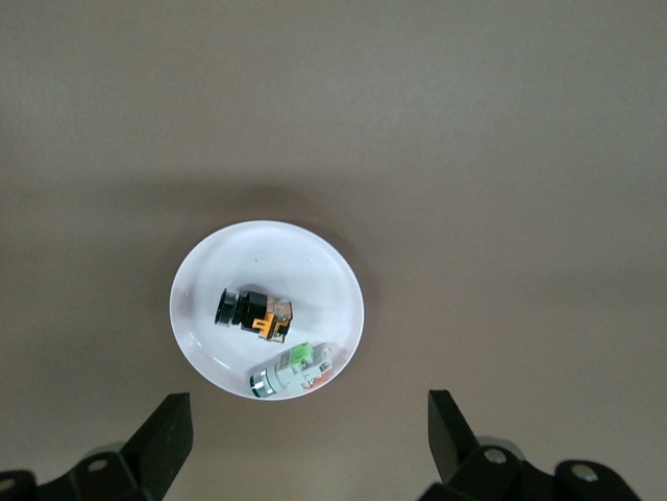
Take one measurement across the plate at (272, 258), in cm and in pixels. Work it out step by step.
Real size ≈ 18.4 cm
Edges: (170, 310), (363, 310)
Size in the image = 363 − 170 = 193 px
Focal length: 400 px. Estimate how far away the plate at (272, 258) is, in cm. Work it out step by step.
Depth = focal length × real size / size in the image = 400 × 18.4 / 193 = 38.1 cm
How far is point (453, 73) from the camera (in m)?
0.346
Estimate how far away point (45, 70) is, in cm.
34.0
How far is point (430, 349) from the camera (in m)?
0.416
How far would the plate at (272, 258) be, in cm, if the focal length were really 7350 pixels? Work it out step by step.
Depth = focal length × real size / size in the image = 7350 × 18.4 / 193 = 700.7 cm
